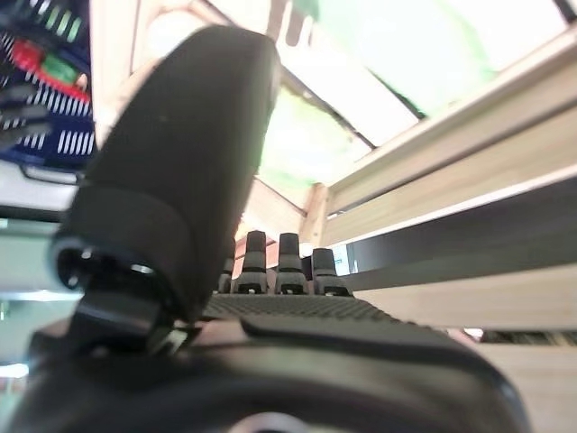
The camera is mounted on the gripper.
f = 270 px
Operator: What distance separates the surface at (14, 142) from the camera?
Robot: Its depth is about 665mm.
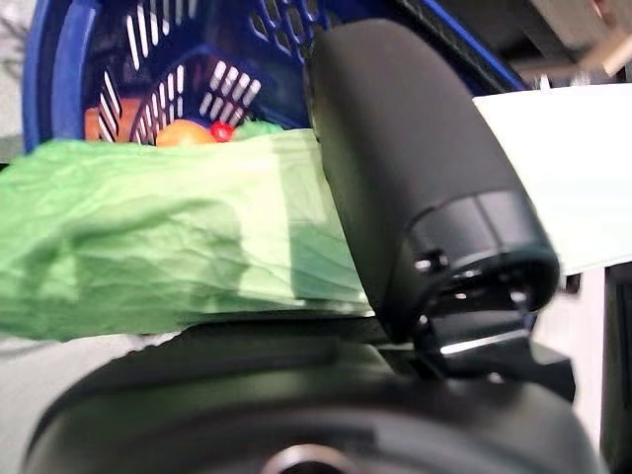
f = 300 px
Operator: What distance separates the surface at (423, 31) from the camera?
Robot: Its depth is about 250mm.
